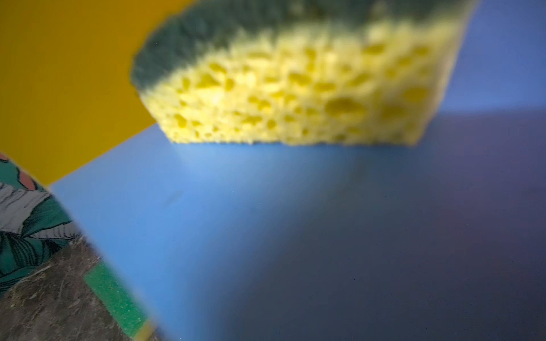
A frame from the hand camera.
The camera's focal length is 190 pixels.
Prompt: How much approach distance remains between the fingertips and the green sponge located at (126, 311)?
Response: Approximately 0.036 meters.

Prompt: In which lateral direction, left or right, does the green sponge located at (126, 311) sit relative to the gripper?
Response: Left.

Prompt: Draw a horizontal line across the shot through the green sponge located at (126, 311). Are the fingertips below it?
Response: No.

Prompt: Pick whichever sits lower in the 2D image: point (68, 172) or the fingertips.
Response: The fingertips.

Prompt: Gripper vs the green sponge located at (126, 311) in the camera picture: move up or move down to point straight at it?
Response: Down.

